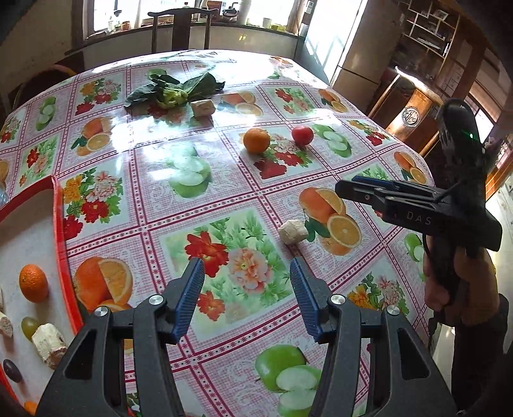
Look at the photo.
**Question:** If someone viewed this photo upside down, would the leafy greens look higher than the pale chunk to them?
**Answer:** no

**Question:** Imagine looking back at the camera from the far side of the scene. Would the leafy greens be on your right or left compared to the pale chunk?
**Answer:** right

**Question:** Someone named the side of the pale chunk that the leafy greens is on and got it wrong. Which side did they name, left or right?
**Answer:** right

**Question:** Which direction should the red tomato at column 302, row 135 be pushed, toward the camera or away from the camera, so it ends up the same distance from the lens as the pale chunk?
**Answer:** toward the camera

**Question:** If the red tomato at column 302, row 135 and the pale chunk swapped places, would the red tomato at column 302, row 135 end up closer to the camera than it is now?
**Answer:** yes

